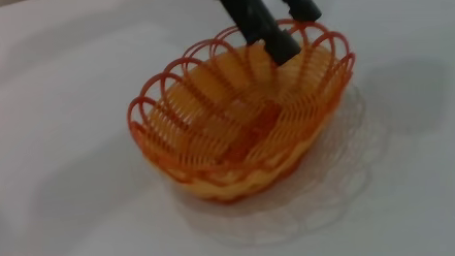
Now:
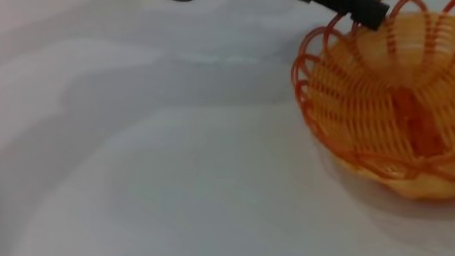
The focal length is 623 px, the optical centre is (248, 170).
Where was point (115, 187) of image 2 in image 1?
[107, 206]
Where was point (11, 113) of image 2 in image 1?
[5, 132]
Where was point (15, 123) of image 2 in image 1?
[9, 142]
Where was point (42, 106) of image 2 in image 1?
[36, 126]
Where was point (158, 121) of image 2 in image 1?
hidden
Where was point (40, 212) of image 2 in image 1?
[32, 230]
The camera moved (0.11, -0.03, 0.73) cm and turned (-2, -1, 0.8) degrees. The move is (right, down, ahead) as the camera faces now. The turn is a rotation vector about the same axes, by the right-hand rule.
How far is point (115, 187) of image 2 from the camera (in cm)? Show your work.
Same point in image 1: (107, 206)
Lens distortion: small
Without the rotation = (107, 206) rotated by (2, 1, -0.8) degrees = (119, 186)
Shift in x = 119 − 115 = 4 px, too small to triangulate
Depth ≈ 37.3 cm
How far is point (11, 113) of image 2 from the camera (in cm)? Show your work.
Same point in image 1: (5, 132)
Lens distortion: small
Without the rotation = (5, 132) rotated by (2, 1, -0.8) degrees = (16, 114)
Shift in x = 16 − 11 = 5 px, too small to triangulate
Depth ≈ 46.1 cm
